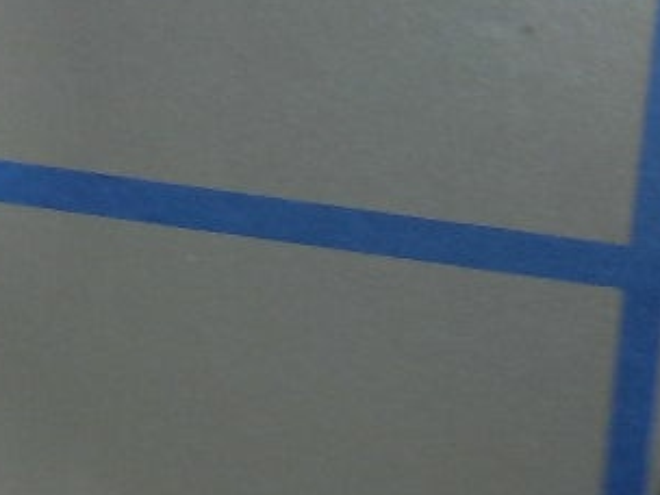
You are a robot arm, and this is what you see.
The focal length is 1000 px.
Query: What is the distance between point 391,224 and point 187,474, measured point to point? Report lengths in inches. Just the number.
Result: 3
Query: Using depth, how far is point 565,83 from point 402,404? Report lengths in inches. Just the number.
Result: 3
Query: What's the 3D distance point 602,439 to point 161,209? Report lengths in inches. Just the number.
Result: 4
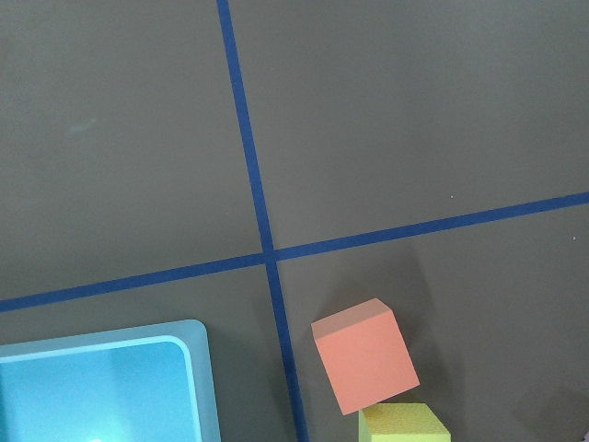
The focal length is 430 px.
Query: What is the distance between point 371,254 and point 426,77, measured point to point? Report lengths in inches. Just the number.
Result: 7
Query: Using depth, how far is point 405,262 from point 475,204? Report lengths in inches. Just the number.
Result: 3
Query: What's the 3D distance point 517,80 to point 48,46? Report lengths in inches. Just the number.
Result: 17
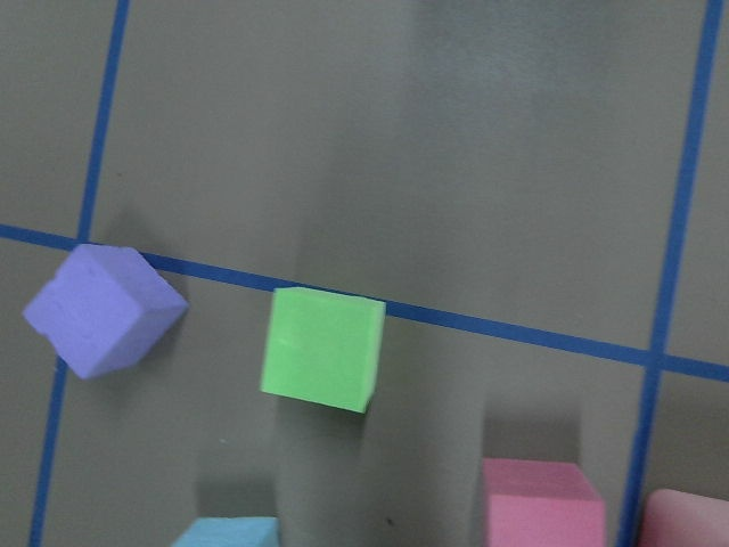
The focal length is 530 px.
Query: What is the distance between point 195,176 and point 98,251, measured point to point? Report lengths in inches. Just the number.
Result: 3
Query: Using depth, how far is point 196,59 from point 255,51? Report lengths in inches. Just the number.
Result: 2
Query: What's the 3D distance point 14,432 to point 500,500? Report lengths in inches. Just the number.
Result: 14
